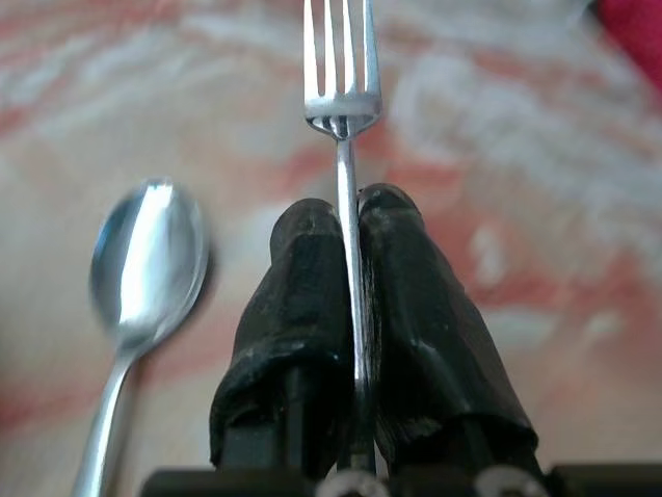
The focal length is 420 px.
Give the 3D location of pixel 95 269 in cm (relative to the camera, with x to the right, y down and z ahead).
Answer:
(-7.6, 0.7, 13.4)

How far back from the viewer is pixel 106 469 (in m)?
0.111

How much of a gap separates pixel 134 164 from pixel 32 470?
0.126 meters

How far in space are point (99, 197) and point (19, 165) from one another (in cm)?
5.0

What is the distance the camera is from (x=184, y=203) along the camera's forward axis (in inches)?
6.12

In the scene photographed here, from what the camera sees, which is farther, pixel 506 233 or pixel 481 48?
pixel 481 48

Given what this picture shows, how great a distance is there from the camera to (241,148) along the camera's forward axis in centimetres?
19.5

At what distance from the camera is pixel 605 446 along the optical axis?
0.124 metres

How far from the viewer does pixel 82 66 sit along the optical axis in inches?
9.42

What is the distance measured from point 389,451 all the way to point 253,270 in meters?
0.097

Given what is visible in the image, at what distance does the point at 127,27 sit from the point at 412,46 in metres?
0.180

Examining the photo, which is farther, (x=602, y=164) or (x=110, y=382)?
(x=602, y=164)

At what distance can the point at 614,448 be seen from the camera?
0.405 ft

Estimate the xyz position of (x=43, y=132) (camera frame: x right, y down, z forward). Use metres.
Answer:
(-0.144, -0.058, 0.206)

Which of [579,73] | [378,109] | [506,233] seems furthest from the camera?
[579,73]

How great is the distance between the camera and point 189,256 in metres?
0.144

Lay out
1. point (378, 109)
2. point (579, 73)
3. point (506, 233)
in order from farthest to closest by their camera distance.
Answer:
point (579, 73), point (506, 233), point (378, 109)

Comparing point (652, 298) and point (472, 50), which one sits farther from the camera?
point (472, 50)

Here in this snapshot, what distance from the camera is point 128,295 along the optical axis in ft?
0.417

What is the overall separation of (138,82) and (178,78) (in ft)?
0.071

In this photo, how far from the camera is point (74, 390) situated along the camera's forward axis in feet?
0.414

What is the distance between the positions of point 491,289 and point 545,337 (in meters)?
0.024

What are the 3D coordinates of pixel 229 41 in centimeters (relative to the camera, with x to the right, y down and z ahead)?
(-6.2, -12.6, 25.1)
